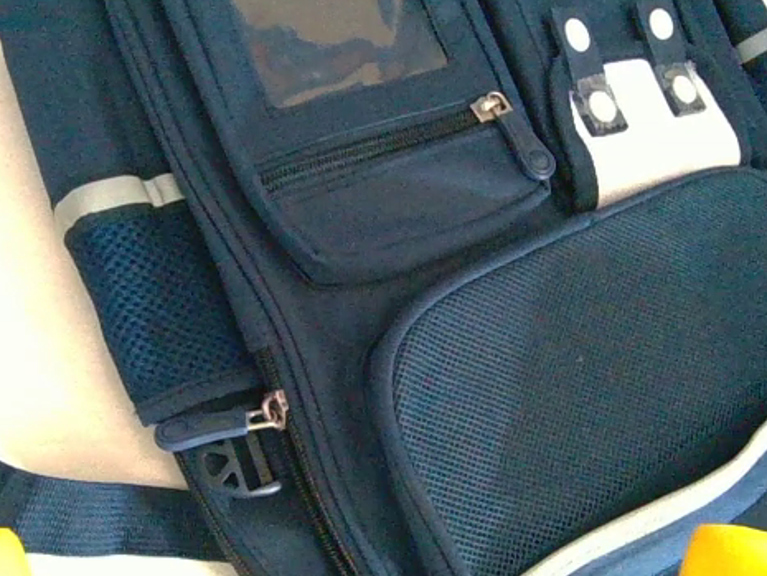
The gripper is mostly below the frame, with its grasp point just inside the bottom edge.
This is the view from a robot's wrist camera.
The zip pocket seen at (383, 159) — how much sideways and how much up or down to line up?
A: 1 centimetre right and 2 centimetres down
B: 1 centimetre right and 2 centimetres up
B: 1 centimetre right and 2 centimetres up
Does reaching the black side strap seen at (79, 512) mean moving the hand left or right?
A: right
B: left
B: left
How far must the end effector move forward until its tips are level with the black side strap seen at (79, 512)?
A: 7 centimetres
B: 15 centimetres
C: 22 centimetres
D: 10 centimetres
D: 10 centimetres
How far ahead, along the approach direction, is the zip pocket seen at (383, 159) from the gripper fingers?
A: 17 centimetres
B: 9 centimetres
C: 30 centimetres
D: 5 centimetres
A: 17 centimetres
